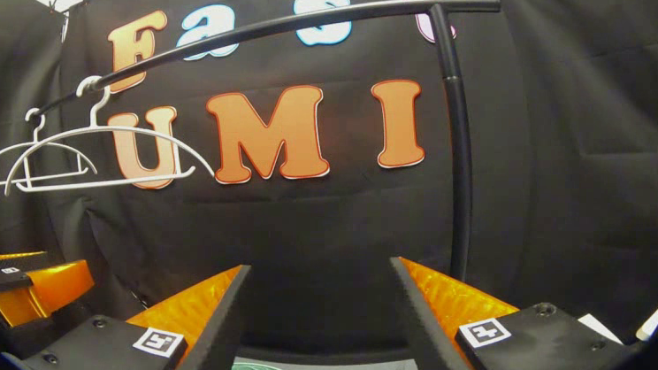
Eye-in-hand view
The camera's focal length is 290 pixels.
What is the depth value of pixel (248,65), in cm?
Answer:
83.1 centimeters
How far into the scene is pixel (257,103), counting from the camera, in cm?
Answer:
85.6 centimeters
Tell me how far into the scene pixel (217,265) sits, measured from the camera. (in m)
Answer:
0.989 meters
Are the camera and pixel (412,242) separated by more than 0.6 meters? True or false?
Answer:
True
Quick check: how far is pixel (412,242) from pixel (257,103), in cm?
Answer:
77.2 centimeters
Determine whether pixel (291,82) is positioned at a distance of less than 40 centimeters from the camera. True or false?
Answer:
False
